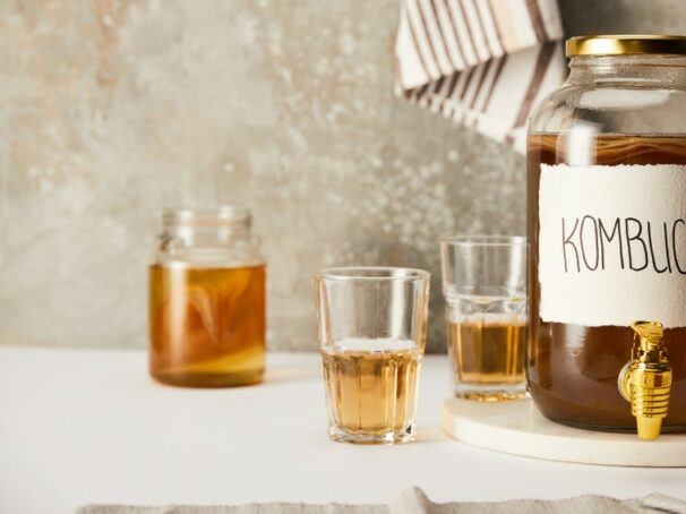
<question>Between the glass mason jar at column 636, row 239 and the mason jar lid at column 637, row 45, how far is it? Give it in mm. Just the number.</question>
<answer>137</answer>
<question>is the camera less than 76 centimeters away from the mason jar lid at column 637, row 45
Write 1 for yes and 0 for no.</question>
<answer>0</answer>
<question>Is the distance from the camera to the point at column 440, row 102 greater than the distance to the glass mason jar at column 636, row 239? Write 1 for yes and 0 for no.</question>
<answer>1</answer>
